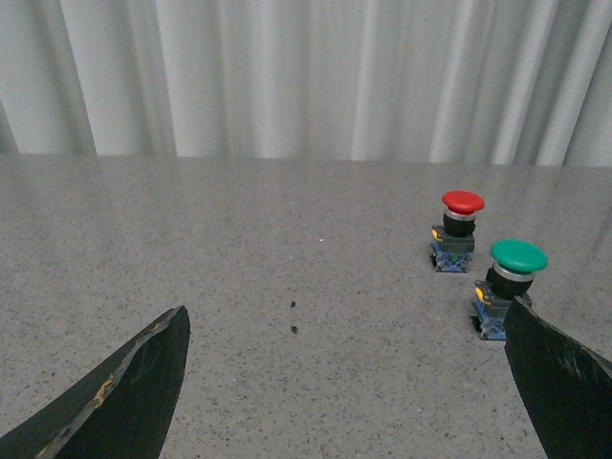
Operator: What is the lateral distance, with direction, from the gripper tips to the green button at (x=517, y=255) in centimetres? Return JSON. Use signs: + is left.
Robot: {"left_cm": -14.4}
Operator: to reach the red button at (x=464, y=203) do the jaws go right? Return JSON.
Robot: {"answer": true}
